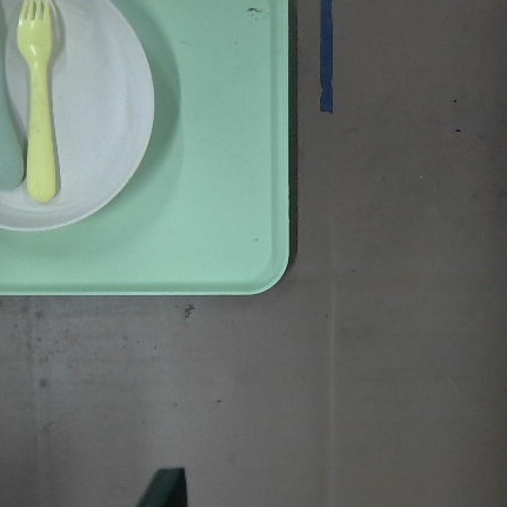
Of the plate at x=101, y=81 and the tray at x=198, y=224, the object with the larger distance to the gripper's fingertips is the plate.
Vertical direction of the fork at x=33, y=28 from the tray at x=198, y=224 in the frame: up
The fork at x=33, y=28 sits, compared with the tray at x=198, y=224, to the left in the photo.
